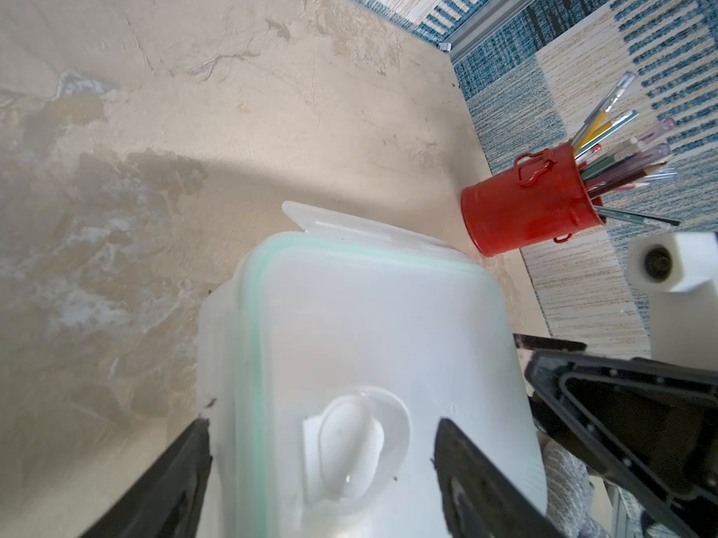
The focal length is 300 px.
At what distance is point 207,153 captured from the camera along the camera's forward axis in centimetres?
16.3

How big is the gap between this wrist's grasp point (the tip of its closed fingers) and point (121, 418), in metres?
0.087

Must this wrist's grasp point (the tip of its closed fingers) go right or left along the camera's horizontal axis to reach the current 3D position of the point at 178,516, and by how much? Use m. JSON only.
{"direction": "left", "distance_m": 0.035}

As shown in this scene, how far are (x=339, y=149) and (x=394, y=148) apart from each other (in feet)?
0.269

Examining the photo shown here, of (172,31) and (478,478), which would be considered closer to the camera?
(478,478)

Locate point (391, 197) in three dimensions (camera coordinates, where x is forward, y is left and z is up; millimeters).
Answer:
(281, -28, 62)

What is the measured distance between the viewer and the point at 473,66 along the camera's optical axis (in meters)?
0.534

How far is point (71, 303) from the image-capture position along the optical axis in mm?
109

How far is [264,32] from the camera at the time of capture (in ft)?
0.710

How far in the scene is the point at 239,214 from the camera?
16.9 centimetres

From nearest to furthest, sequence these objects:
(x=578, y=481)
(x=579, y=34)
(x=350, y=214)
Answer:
(x=350, y=214) → (x=578, y=481) → (x=579, y=34)

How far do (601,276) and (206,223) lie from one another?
22.01 inches

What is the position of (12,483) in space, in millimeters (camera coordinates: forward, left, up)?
(89, 115, -67)

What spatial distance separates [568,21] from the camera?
17.96 inches

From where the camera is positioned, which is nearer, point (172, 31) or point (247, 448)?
point (247, 448)

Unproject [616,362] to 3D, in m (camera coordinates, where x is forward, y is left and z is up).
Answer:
(0.159, -0.121, -0.041)

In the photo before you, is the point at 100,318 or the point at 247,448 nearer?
the point at 247,448

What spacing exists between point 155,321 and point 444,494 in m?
0.128

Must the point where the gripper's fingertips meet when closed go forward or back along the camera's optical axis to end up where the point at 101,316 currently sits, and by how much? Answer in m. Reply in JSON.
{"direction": "forward", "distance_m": 0.018}

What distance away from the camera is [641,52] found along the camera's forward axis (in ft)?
1.383

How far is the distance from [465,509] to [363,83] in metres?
0.313

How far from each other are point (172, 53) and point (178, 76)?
1.4 centimetres

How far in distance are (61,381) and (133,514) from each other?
8.0 centimetres

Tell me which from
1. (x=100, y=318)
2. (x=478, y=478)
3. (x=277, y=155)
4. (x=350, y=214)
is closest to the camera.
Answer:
(x=478, y=478)

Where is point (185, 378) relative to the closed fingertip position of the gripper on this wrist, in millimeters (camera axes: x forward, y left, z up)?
(36, 69, 1)

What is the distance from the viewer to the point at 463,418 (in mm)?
149

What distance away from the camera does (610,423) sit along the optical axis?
15.9 centimetres
